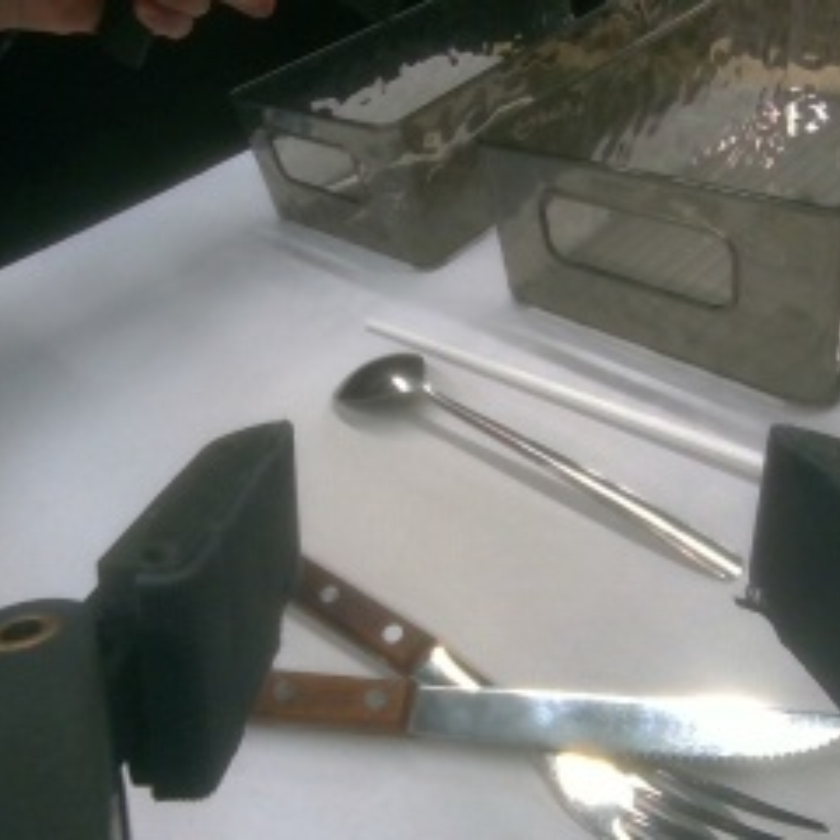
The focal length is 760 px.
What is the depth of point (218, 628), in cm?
7.4
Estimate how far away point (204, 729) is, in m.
0.071
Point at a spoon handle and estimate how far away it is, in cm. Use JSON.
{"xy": [691, 544], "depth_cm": 22.9}
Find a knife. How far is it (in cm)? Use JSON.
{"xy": [708, 726], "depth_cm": 18.6}
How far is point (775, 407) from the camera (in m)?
0.265
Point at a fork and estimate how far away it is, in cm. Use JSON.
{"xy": [652, 803], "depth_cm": 17.6}
